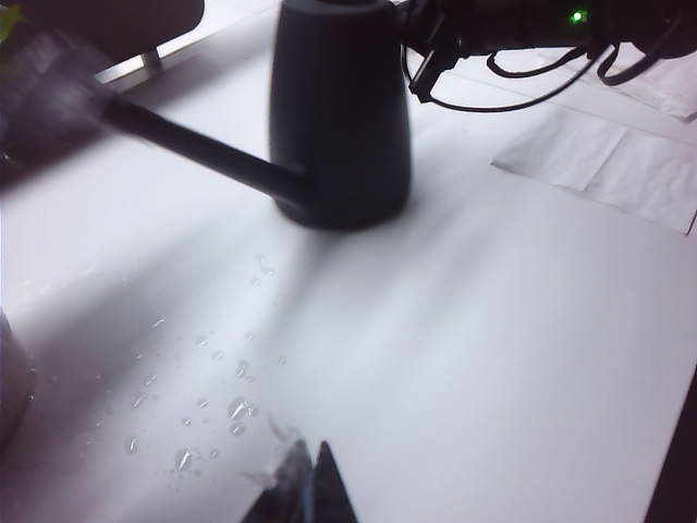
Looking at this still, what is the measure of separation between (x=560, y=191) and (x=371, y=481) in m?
0.33

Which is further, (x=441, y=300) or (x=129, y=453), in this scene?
(x=441, y=300)

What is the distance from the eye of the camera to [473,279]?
1.326 feet

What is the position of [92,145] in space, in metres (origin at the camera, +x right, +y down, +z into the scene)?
(-0.296, -0.131, 0.554)

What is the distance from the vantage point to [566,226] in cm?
44.3

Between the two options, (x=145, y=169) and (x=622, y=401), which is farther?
(x=145, y=169)

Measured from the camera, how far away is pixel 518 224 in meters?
0.45

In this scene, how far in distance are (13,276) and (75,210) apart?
0.09 metres

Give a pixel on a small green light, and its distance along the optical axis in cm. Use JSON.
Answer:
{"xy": [576, 16], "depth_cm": 34.6}

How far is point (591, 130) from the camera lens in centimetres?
54.3

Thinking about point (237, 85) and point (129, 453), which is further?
point (237, 85)

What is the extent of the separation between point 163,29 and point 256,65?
0.414 feet

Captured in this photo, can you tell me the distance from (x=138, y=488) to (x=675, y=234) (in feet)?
1.50

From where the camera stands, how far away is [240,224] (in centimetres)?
45.8

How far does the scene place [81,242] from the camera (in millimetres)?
448

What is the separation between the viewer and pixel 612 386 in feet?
1.10

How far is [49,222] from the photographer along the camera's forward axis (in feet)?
1.54

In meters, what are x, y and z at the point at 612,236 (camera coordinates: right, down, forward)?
(0.222, -0.023, 0.433)
